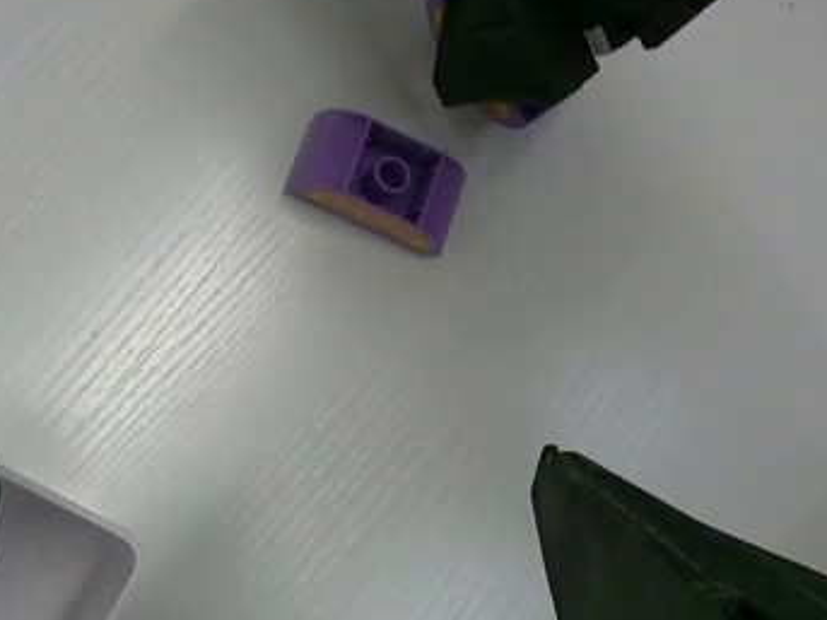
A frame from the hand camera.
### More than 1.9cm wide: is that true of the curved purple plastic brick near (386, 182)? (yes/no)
Yes.

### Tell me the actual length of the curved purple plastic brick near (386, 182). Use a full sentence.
At its longest, the curved purple plastic brick near (386, 182) measures roughly 6.1cm.

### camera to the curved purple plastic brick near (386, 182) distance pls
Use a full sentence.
The picture puts the curved purple plastic brick near (386, 182) at a depth of 34.9cm.

